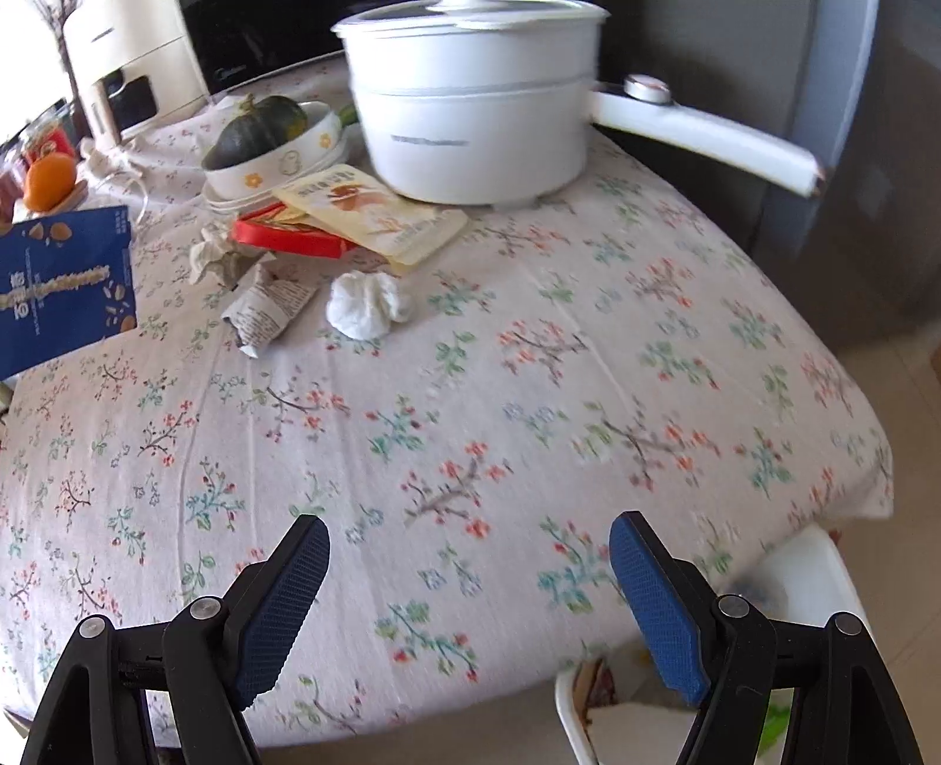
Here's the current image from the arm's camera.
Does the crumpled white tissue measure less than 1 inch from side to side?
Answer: No
